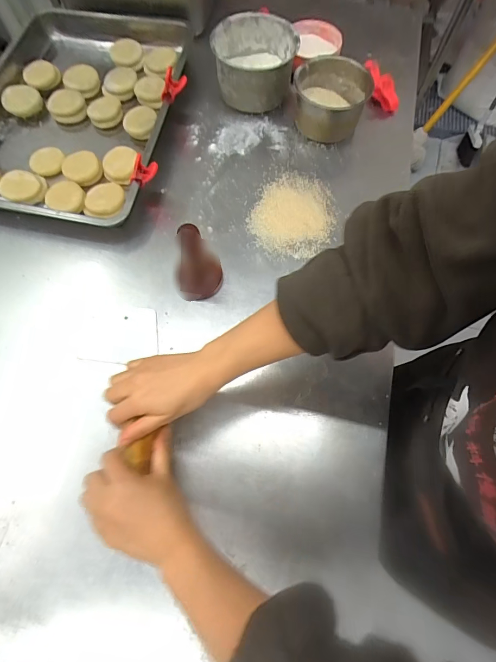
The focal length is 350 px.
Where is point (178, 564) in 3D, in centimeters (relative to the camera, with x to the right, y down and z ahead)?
(-6.0, 20.0, 30.3)

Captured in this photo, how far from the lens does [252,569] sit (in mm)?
408

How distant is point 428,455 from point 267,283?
30.9 centimetres

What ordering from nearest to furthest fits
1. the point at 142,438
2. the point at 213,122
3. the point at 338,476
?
1. the point at 142,438
2. the point at 338,476
3. the point at 213,122

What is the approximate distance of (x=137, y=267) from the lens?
0.546m

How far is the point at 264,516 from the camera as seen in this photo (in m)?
0.429

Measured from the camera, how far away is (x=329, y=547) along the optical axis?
16.38 inches

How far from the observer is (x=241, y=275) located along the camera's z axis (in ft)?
1.791

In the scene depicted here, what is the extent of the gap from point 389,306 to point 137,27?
780mm

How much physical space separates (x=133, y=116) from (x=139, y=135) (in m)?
0.032

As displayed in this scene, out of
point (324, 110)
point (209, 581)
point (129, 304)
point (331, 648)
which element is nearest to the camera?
point (331, 648)

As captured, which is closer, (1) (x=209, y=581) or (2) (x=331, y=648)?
(2) (x=331, y=648)

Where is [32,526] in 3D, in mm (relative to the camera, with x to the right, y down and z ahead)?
(-265, 239, 433)

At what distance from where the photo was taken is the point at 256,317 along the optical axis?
349 mm

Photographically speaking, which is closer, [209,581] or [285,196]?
[209,581]

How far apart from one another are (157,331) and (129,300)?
0.066m

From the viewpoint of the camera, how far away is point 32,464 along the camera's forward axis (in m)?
0.461

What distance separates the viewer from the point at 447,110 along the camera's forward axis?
1.587 m

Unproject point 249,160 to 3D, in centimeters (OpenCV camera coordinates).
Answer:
(0.2, -30.2, 62.6)

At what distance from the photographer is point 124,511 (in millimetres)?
333

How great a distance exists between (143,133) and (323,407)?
1.831ft

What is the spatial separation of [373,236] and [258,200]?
0.363 metres

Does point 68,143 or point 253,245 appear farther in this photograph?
point 68,143
